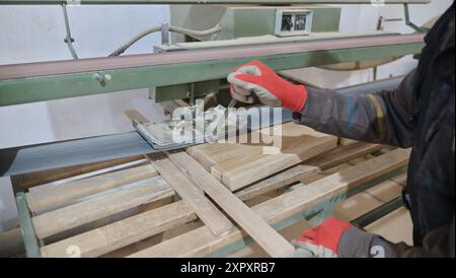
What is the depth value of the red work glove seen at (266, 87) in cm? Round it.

About 104 cm.

